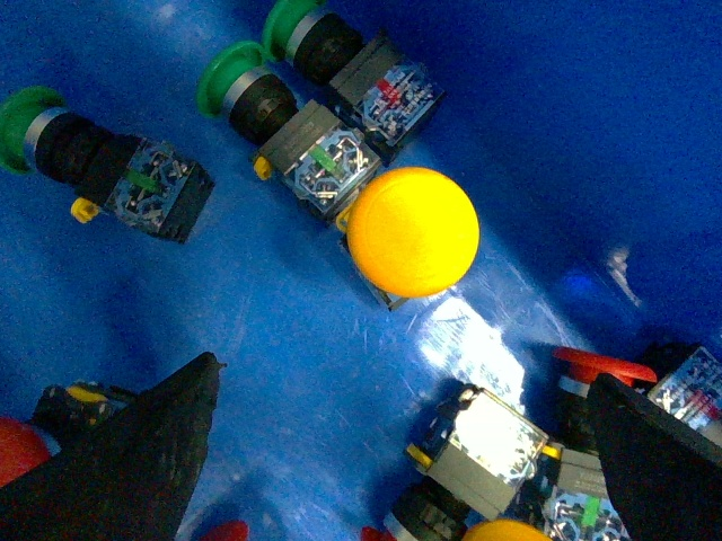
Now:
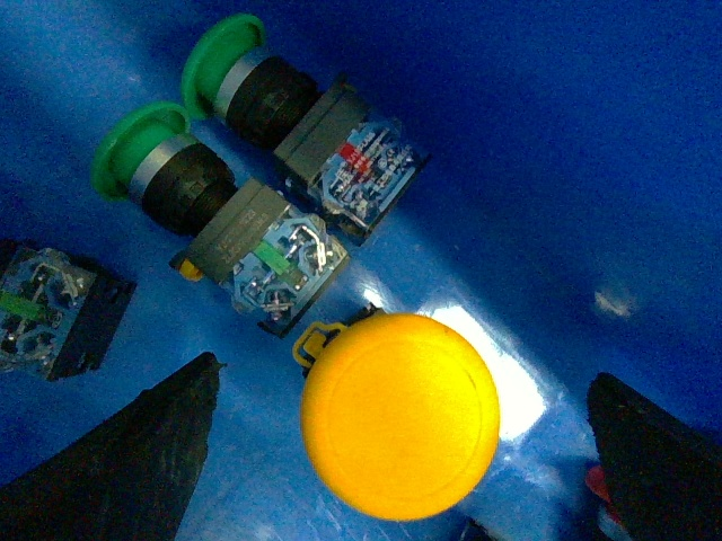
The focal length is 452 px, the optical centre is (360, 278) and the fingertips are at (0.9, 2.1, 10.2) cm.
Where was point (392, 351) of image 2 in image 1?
[409, 185]
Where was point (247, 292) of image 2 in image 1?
[303, 182]
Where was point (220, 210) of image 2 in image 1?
[288, 121]
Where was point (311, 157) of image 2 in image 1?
[356, 88]
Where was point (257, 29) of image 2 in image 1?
out of view
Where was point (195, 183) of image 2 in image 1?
[271, 100]
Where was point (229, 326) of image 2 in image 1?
[285, 217]
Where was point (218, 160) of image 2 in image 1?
[286, 88]
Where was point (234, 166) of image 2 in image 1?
[296, 96]
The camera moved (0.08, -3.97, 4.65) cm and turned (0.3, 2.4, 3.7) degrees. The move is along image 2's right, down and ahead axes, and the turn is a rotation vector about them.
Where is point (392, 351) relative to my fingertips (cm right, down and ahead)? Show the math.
Same point in image 1: (409, 185)
Lens distortion: small
Corrected for the turn = (409, 185) rotated by (-0.3, -2.4, -3.7) degrees = (384, 185)
Shift in y = 185 - 351 = -166 px
Pixels from centre = 185 - 278 = -93 px
Depth = (focal length * move down - pixels from centre * move ahead) / shift = (452 * (-3.97) - (-93) * 4.65) / (-166) = (-1794.44 - (-432.45)) / (-166) = -1361.99 / (-166) = 8.2 cm
Right of the camera = (x - centre x) * depth / focal length = (392 - 360) * 8.2 / 452 = 0.6 cm
Down from the camera = (y - centre y) * depth / focal length = (351 - 278) * 8.2 / 452 = 1.3 cm
Offset = (right, down, depth) - fingertips = (0.6, 1.3, 8.2) - (0.9, 2.1, 10.2) = (-0.3, -0.8, -2.0) cm
Between the fingers? maybe
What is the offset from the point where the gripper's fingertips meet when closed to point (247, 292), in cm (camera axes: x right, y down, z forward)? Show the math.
Same point in image 1: (303, 182)
Lens distortion: small
Corrected for the turn = (303, 182) rotated by (-0.3, -2.4, -3.7) degrees = (278, 188)
Shift in y = 188 - 292 = -104 px
Pixels from centre = 188 - 278 = -90 px
Depth = (focal length * move down - pixels from centre * move ahead) / shift = (452 * (-3.97) - (-90) * 4.65) / (-104) = (-1794.44 - (-418.5)) / (-104) = -1375.94 / (-104) = 13.2 cm
Right of the camera = (x - centre x) * depth / focal length = (247 - 360) * 13.2 / 452 = -3.3 cm
Down from the camera = (y - centre y) * depth / focal length = (292 - 278) * 13.2 / 452 = 0.4 cm
Offset = (right, down, depth) - fingertips = (-3.3, 0.4, 13.2) - (0.9, 2.1, 10.2) = (-4.2, -1.7, 3.0) cm
Between the fingers? no
